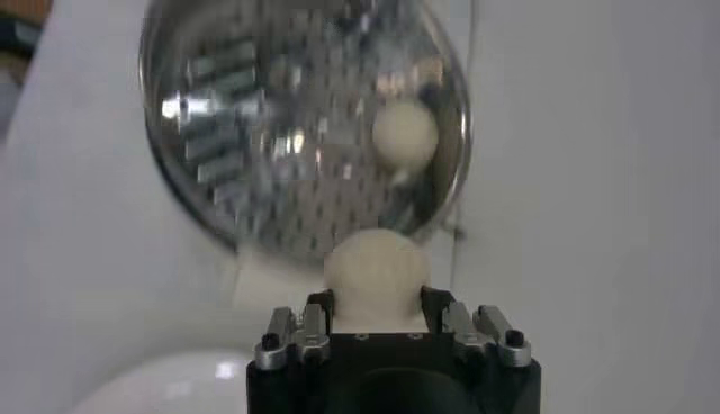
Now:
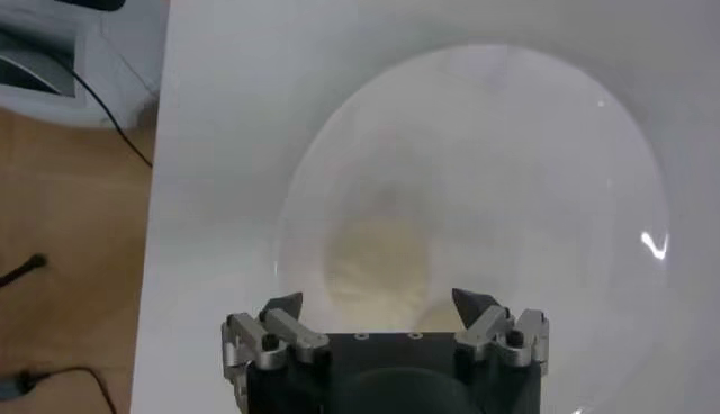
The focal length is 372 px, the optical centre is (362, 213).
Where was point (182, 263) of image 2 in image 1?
out of view
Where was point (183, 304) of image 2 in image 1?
out of view
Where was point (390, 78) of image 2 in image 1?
[111, 383]
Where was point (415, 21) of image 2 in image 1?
[146, 327]
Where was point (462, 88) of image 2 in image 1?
[171, 377]
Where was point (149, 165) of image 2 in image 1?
out of view
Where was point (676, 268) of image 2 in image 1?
out of view
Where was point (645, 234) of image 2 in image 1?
out of view
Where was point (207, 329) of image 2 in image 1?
out of view
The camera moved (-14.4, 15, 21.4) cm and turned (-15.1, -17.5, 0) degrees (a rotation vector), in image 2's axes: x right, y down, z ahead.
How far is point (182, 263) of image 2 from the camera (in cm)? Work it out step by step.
Match in image 1: out of view, so can't triangulate
Estimated depth ≈ 26.8 cm
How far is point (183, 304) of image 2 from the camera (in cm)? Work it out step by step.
Match in image 1: out of view, so can't triangulate
Estimated depth ≈ 27.1 cm
